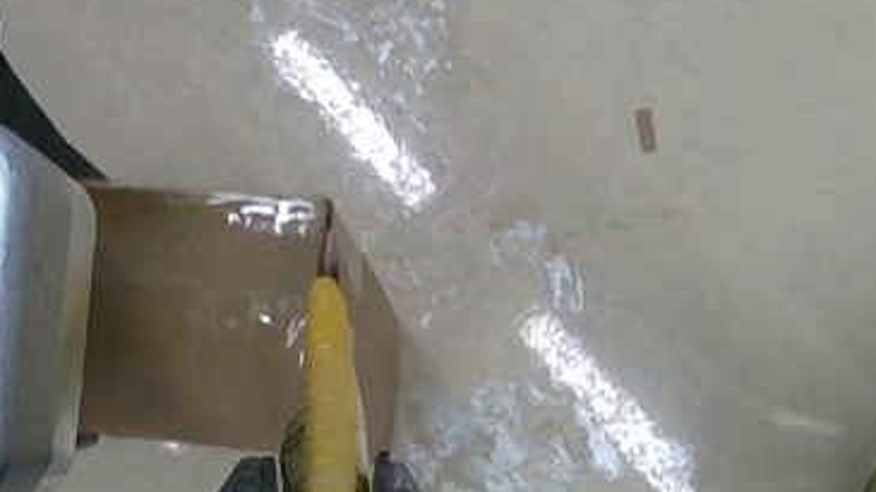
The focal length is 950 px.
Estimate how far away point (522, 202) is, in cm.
39.3
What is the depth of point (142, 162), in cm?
42.0
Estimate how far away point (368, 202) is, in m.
0.40
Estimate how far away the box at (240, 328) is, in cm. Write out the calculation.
Real size ≈ 5.9 cm
Edges: (233, 448), (248, 196)
Size in the image = √((248 − 233)² + (448 − 196)²) = 252 px
Distance from the camera = focal length × real size / size in the image = 950 × 5.9 / 252 = 22.2 cm
